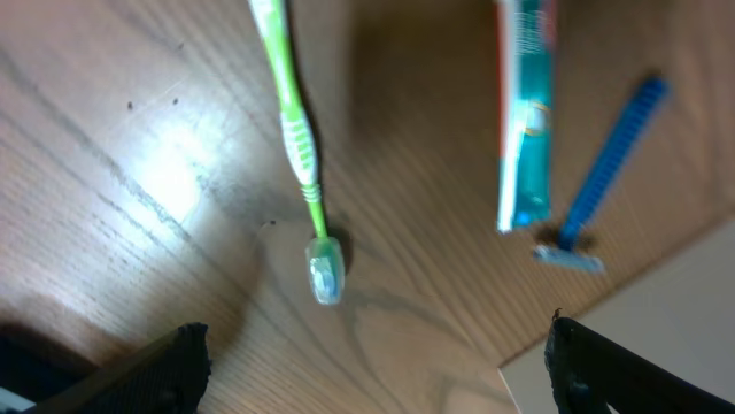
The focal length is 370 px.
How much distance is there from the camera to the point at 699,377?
199 millimetres

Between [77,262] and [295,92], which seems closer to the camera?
[295,92]

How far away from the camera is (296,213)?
216 millimetres

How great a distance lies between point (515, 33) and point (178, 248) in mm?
213

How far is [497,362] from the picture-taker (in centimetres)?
28.5

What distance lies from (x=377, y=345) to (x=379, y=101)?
16.9 centimetres

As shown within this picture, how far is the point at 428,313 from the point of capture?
0.844 ft

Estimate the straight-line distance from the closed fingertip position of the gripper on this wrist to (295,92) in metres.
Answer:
0.131

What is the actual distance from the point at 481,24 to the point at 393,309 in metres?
0.179

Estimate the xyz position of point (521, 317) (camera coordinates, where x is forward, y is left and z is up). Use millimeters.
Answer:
(268, -109, -79)

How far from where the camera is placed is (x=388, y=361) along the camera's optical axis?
27.3 centimetres

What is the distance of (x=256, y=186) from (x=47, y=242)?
0.403ft

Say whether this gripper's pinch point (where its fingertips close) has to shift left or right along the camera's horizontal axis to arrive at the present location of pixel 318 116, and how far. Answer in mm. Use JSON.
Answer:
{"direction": "left", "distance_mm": 26}

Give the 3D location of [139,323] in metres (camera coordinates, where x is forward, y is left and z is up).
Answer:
(0.238, 0.148, -0.074)

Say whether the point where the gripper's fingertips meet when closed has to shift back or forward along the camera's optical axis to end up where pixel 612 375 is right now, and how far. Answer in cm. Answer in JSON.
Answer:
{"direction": "back", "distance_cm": 2.6}

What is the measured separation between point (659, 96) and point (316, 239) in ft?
0.685

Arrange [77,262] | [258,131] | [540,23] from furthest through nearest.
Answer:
[77,262]
[258,131]
[540,23]

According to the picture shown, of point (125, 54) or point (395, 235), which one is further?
point (395, 235)

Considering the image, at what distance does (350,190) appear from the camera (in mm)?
213

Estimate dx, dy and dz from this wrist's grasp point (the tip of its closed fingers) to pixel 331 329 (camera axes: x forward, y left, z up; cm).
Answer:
(16.0, 2.6, -4.9)

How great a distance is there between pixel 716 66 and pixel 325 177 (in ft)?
0.741

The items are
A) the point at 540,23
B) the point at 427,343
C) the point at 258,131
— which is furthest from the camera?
the point at 427,343

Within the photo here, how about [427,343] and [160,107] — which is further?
[427,343]

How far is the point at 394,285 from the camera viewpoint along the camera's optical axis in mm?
245

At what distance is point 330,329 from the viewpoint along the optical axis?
25.5 cm

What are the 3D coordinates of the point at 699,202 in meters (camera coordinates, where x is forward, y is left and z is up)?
(0.242, -0.216, 0.003)

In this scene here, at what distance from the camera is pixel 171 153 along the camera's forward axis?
194mm
